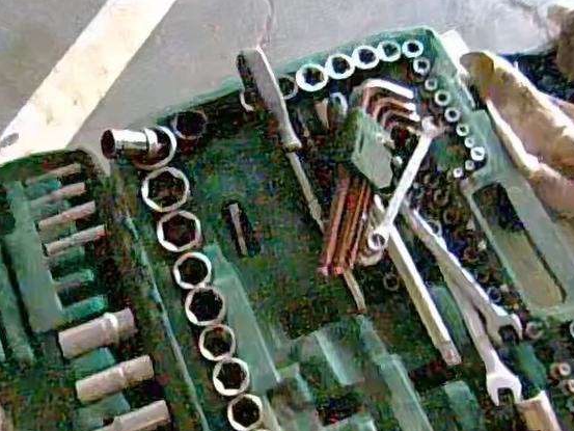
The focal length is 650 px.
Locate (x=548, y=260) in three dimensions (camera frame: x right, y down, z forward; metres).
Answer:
(0.205, 0.035, 0.526)

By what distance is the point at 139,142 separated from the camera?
51.1cm

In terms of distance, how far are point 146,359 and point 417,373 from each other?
0.205m

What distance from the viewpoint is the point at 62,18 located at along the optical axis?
1517 mm

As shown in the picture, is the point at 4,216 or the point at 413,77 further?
the point at 413,77

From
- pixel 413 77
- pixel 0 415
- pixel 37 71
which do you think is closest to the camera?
pixel 0 415

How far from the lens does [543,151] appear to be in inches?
22.20

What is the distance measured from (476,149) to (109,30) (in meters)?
1.090

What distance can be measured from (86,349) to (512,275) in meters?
0.335

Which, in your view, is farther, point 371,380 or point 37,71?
point 37,71

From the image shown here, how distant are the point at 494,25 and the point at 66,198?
122.1cm

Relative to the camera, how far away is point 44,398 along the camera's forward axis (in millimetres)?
477

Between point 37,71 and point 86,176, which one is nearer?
point 86,176

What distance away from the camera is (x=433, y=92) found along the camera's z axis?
56.8 centimetres

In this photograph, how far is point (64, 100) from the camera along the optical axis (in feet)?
4.558

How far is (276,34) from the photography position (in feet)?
4.844

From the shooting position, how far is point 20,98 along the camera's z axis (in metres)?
1.462

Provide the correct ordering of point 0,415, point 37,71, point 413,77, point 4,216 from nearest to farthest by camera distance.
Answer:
point 0,415, point 4,216, point 413,77, point 37,71

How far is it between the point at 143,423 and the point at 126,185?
186mm

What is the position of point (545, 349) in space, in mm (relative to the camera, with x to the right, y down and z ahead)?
(192, 100, 497)

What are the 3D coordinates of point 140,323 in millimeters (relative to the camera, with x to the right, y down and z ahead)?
(-112, 83, 495)

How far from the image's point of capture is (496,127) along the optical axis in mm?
561

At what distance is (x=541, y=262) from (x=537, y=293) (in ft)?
0.087
